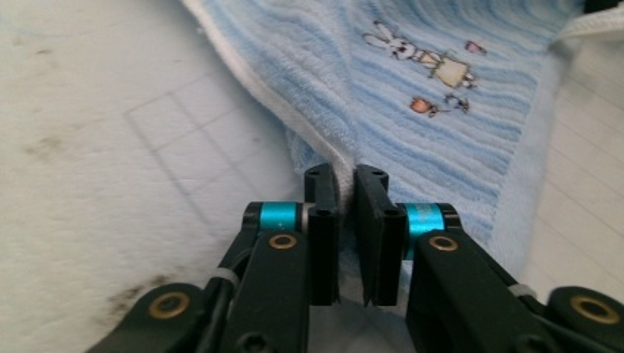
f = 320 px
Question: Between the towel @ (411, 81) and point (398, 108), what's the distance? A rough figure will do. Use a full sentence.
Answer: The real-world distance between the towel @ (411, 81) and point (398, 108) is approximately 21 millimeters.

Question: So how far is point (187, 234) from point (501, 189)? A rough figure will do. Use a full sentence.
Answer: A straight line from point (187, 234) to point (501, 189) would be 123 millimeters long.

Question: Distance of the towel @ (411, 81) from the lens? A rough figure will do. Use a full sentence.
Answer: The towel @ (411, 81) appears at a camera distance of 157 millimeters.

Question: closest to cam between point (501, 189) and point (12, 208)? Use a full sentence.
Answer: In the depth comparison of point (501, 189) and point (12, 208), the closer one is point (12, 208).

